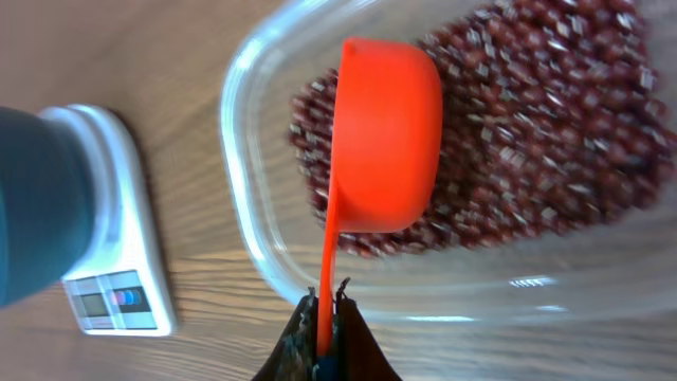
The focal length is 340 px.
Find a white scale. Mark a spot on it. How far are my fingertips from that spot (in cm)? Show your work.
Where the fingertips would meet: pixel (334, 315), depth ≈ 9.5 cm
White scale: pixel (116, 287), depth ≈ 31.1 cm
Forward = object depth - fingertip depth = 31.1 - 9.5 = 21.6 cm
Right of the fingertips ≈ -19.9 cm
Down from the fingertips ≈ 5.5 cm
Distance = √(forward² + right² + down²) = √(21.6² + (-19.9)² + 5.5²) = 29.9 cm
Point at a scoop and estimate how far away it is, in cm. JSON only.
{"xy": [386, 139], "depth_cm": 9.1}
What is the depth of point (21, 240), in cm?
22.4
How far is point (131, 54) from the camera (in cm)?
30.4
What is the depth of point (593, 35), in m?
0.112
